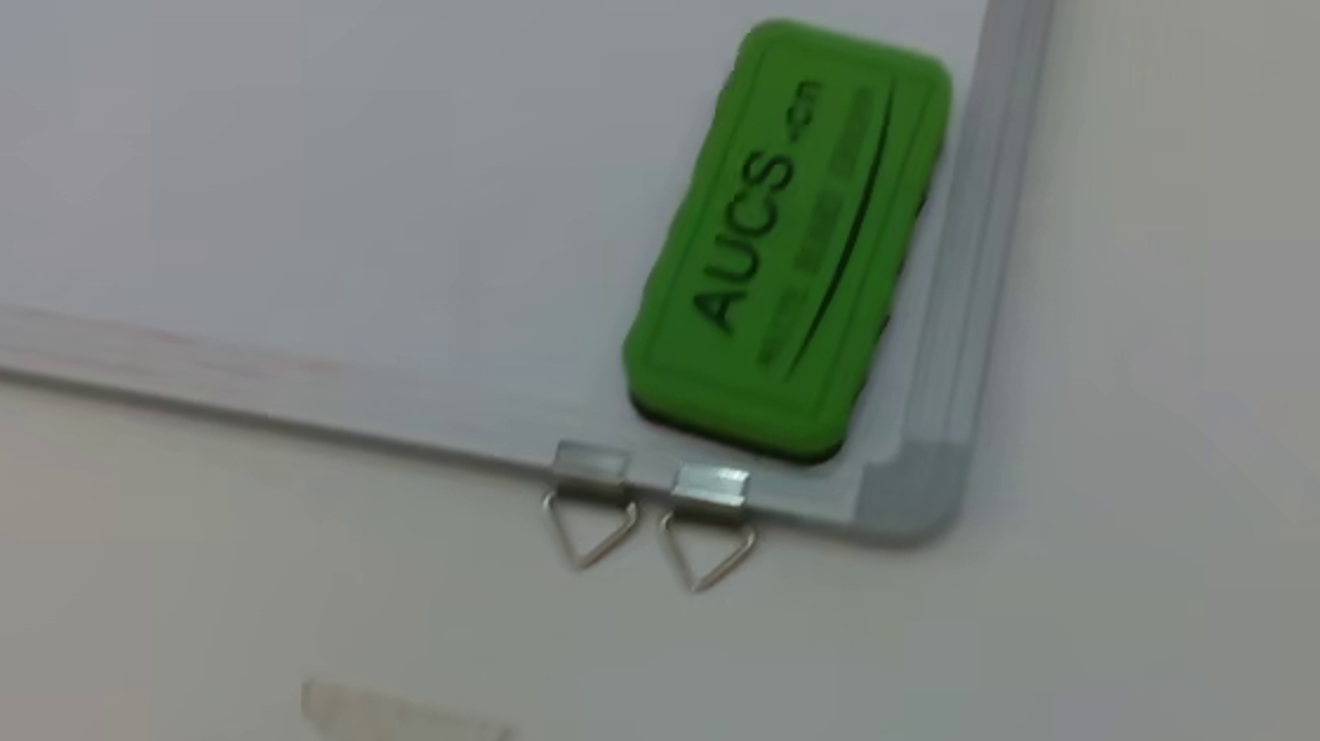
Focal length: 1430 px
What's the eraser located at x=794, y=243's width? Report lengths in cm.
5.9 centimetres
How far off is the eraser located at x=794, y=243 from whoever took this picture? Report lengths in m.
0.364 metres
